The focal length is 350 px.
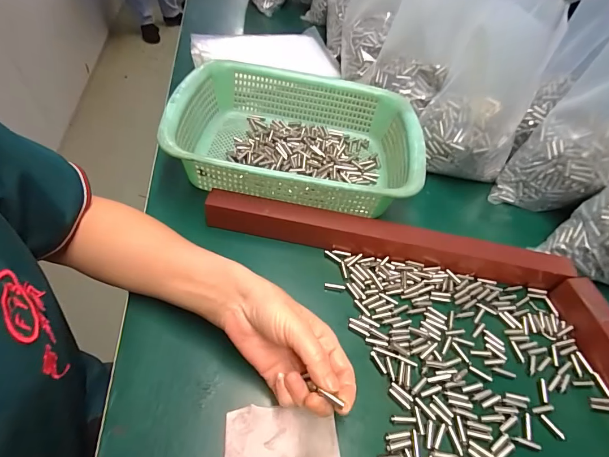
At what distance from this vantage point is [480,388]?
314mm

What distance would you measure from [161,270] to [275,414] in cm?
15.2

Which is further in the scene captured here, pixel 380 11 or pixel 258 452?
pixel 380 11

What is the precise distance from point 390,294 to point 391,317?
2.7cm

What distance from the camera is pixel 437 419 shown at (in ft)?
0.96

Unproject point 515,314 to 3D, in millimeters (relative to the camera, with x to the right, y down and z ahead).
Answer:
(221, 90, 369)

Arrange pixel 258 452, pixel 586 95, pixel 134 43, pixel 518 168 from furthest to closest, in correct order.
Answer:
pixel 134 43 → pixel 518 168 → pixel 586 95 → pixel 258 452

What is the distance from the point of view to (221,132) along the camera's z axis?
0.50 metres

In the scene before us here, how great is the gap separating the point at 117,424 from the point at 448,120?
18.82 inches

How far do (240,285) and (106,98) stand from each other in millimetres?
2039

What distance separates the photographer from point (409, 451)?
27.6 centimetres

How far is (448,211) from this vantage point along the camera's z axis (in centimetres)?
49.9

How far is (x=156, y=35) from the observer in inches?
86.33

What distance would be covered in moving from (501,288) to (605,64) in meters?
0.27

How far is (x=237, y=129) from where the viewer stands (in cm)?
50.2

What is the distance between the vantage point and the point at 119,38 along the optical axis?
6.859 ft

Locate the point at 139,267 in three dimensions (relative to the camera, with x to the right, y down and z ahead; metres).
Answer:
(-0.144, 0.034, 0.306)

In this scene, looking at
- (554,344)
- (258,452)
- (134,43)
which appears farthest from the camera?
(134,43)

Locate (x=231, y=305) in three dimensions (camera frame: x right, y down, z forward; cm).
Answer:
(-5.8, 6.1, 27.9)

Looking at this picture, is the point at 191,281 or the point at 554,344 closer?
the point at 191,281

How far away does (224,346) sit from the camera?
1.035 ft

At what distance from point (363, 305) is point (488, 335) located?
12.6 centimetres

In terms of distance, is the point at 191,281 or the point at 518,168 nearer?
the point at 191,281
